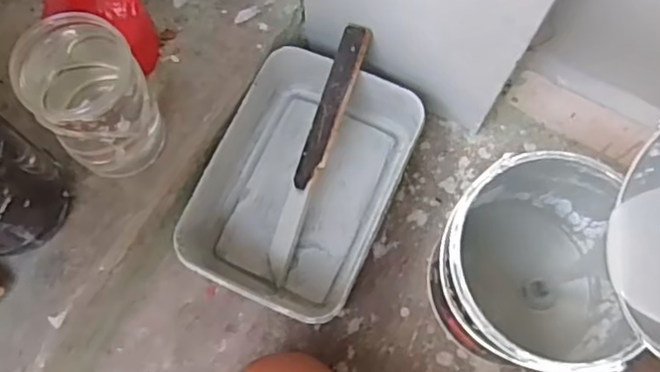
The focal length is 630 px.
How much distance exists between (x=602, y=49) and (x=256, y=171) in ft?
1.309

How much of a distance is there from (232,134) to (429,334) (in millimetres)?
326

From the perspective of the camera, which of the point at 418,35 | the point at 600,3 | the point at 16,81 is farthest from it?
the point at 418,35

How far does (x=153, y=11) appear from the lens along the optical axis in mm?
707

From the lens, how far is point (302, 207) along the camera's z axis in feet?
2.293

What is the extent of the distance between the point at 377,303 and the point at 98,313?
0.975 feet

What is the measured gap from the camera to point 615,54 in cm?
61.6

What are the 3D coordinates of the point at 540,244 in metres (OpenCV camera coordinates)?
(0.243, 0.066, 0.735)

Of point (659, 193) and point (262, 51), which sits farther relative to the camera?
point (262, 51)

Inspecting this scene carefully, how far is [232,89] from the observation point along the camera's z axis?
677 millimetres

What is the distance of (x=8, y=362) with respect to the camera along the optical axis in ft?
1.902

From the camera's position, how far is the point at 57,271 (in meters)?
0.613

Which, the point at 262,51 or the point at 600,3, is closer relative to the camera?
the point at 600,3

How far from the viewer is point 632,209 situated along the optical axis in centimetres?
51.6

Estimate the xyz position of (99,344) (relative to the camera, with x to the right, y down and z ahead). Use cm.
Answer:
(-24.6, 16.8, 67.1)

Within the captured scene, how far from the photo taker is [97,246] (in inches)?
24.38

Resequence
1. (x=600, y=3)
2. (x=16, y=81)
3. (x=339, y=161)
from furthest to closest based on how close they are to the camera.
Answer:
1. (x=339, y=161)
2. (x=600, y=3)
3. (x=16, y=81)

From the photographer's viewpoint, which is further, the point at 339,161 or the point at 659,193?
the point at 339,161

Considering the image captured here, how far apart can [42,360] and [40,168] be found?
18.1 cm

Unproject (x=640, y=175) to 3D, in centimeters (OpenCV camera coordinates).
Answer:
(25.0, -0.9, 51.4)

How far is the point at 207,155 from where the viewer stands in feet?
2.216

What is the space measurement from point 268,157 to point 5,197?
1.031ft
